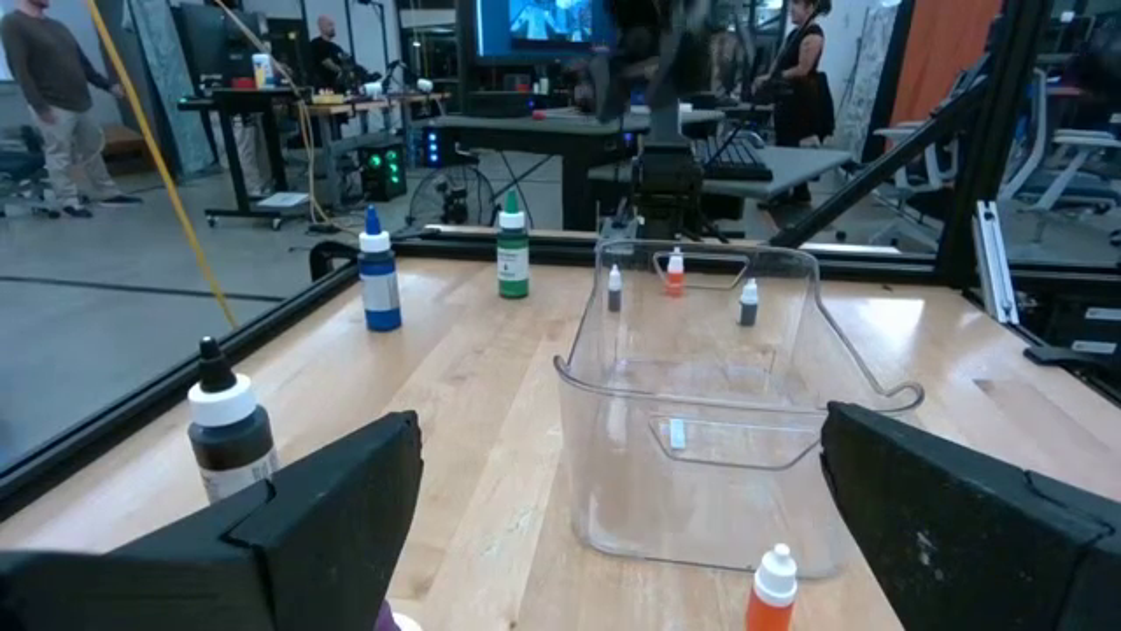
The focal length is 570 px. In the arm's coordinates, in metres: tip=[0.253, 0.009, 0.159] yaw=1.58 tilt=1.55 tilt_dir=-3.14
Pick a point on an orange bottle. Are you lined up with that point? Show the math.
Orange bottle: pixel (776, 575)
Where the gripper would land if it went straight down: below the image
Offset right in the image ≈ 0.080 m
Offset up in the image ≈ 0.084 m
Image right, in the arm's axes = (cos(yaw), sin(yaw)) = (cos(1.58), sin(1.58)) = (-0.009, 1.000)
Image up, in the arm's axes = (-sin(yaw), cos(yaw)) = (-1.000, -0.009)
Move = offset right × image right + offset up × image up = 0.080 × (-0.009, 1.000) + 0.084 × (-1.000, -0.009) = (-0.085, 0.079) m
Target = tip + move = (0.253, 0.009) + (-0.085, 0.079) = (0.168, 0.088) m
Length of the move = √((-0.085)² + 0.079²) = 0.116 m
Lined up (within 0.02 m)? 0.116 ≥ 0.02, so no
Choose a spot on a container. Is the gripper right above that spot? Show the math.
Container: pixel (683, 482)
Where the gripper would land if it went straight down: below the image
Offset right in the image ≈ 0.050 m
Offset up in the image ≈ 0.137 m
Image right, in the arm's axes = (cos(yaw), sin(yaw)) = (cos(1.58), sin(1.58)) = (-0.009, 1.000)
Image up, in the arm's axes = (-sin(yaw), cos(yaw)) = (-1.000, -0.009)
Move = offset right × image right + offset up × image up = 0.050 × (-0.009, 1.000) + 0.137 × (-1.000, -0.009) = (-0.137, 0.049) m
Target = tip + move = (0.253, 0.009) + (-0.137, 0.049) = (0.116, 0.058) m
Length of the move = √((-0.137)² + 0.049²) = 0.145 m
Lined up (within 0.02 m)? 0.145 ≥ 0.02, so no
